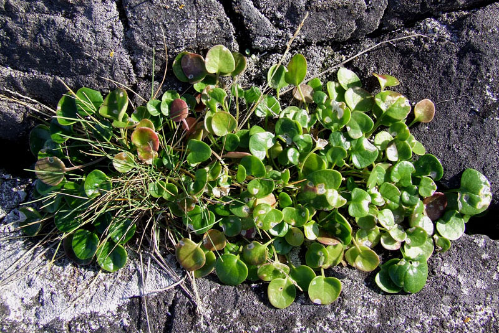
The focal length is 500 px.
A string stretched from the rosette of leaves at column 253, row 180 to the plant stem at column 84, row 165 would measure 80 mm.
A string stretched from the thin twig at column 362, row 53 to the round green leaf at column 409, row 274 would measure 112 mm.
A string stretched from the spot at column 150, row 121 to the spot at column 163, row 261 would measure 67 mm.
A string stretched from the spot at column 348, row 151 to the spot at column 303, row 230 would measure 44 mm.
